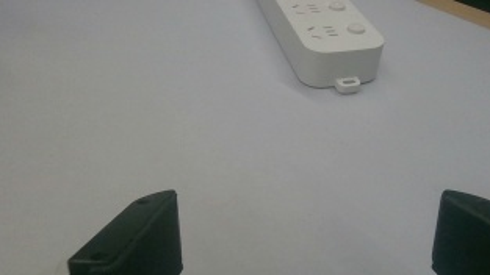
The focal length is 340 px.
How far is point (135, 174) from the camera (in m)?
0.21
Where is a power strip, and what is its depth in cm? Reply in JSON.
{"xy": [331, 41], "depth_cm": 26.0}
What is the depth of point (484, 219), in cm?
7.9
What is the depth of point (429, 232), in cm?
19.2
